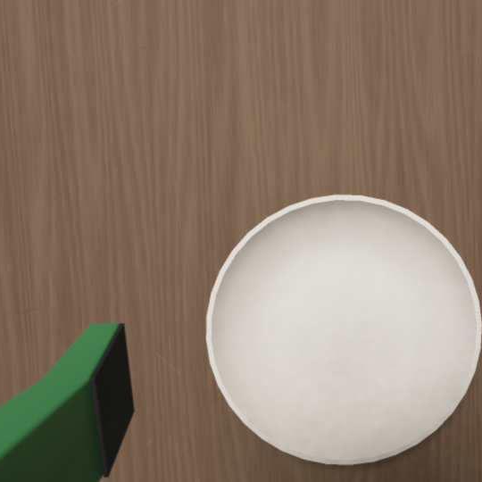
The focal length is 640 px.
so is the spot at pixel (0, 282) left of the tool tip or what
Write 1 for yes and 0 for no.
1

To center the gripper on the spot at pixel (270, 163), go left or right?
left

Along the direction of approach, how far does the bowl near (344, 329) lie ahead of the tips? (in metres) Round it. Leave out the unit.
0.27

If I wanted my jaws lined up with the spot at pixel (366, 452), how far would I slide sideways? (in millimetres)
right: 36

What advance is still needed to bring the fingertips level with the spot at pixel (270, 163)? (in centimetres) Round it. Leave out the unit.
30

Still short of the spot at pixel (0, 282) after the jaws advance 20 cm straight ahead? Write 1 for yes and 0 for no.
1

